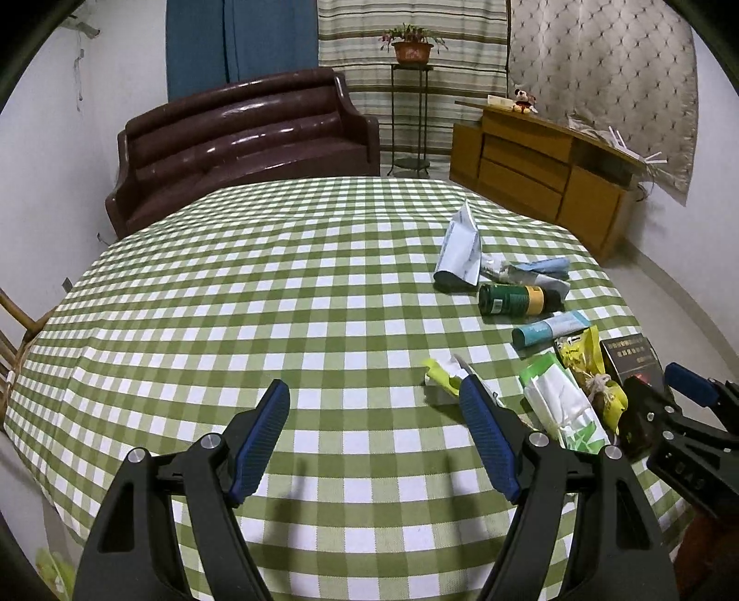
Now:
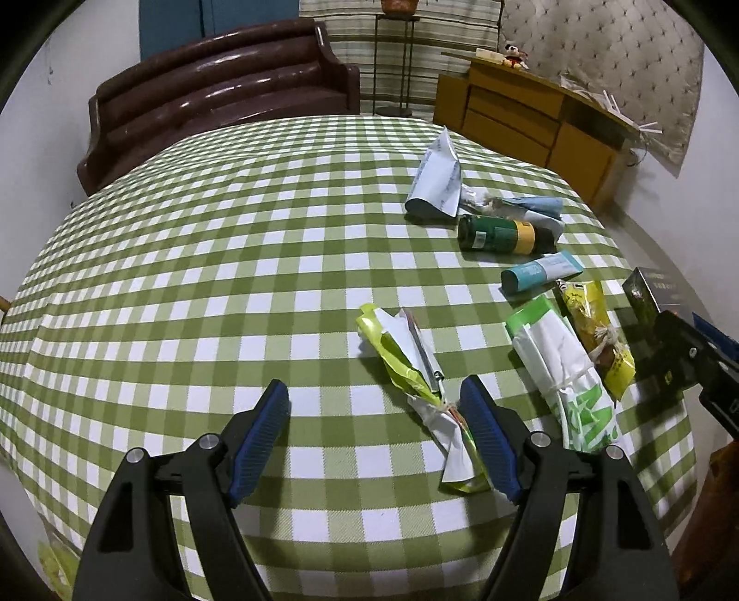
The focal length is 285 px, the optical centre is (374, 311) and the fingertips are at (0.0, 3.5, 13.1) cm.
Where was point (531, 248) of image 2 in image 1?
[541, 309]
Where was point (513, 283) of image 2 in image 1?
[521, 339]
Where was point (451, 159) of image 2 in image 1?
[472, 230]
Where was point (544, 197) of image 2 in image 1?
[553, 258]
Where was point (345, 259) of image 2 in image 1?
[385, 325]
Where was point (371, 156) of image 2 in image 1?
[400, 225]
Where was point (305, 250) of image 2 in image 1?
[349, 316]
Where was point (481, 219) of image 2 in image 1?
[497, 288]
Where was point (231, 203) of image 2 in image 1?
[277, 266]
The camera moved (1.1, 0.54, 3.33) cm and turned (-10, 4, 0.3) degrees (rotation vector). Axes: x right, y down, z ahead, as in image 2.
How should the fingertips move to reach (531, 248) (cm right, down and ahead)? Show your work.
Match in image 1: (541, 309)
Lens distortion: too large to triangulate
Estimated depth: about 16.4 cm
Right of the camera: about 10.4 cm
Down from the camera: about -4.1 cm
From the fingertips = (right, down, depth) - fingertips = (10.4, -4.1, 16.4) - (0.0, 3.5, 13.1) = (10.4, -7.6, 3.3) cm
Is that point where the fingertips would close? no
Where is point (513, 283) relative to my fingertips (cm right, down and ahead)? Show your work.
Match in image 1: (521, 339)
Lens distortion: too large to triangulate
Estimated depth: about 14.5 cm
Right of the camera: about 7.8 cm
Down from the camera: about -1.5 cm
From the fingertips = (right, down, depth) - fingertips = (7.8, -1.5, 14.5) - (0.0, 3.5, 13.1) = (7.8, -5.0, 1.4) cm
Is that point where the fingertips would close? no
